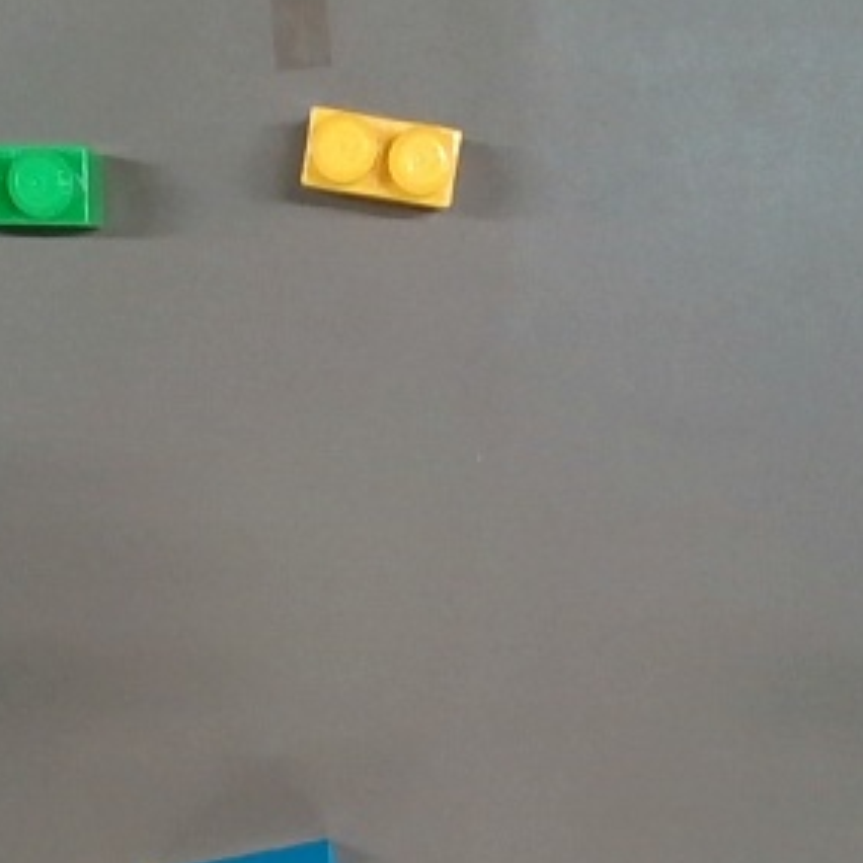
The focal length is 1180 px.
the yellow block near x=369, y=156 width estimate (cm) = 3.3
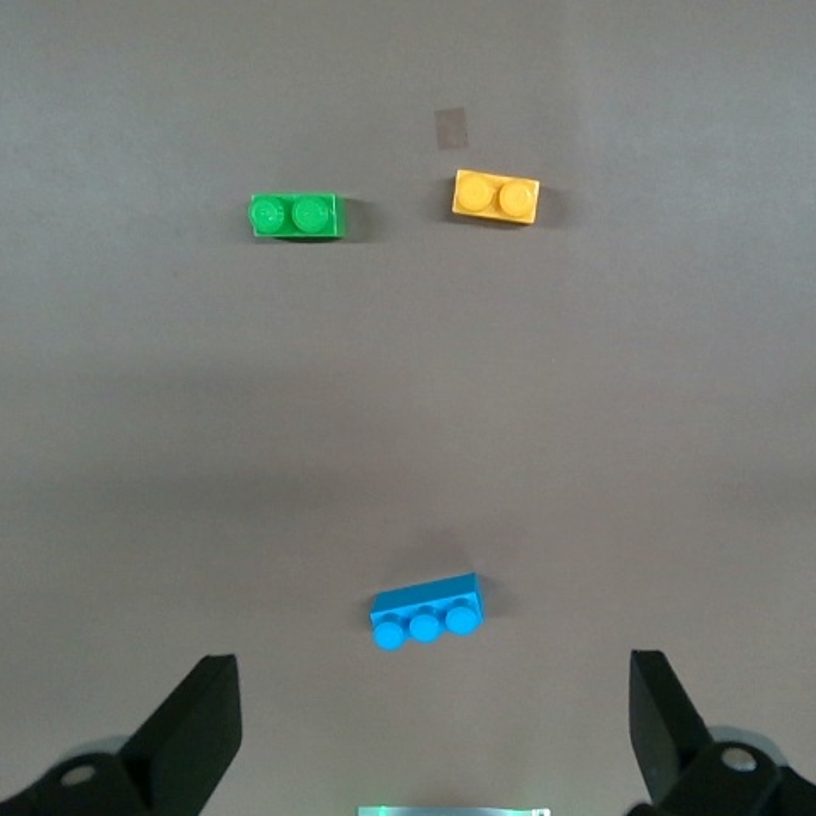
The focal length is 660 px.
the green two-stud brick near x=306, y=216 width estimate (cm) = 3.3
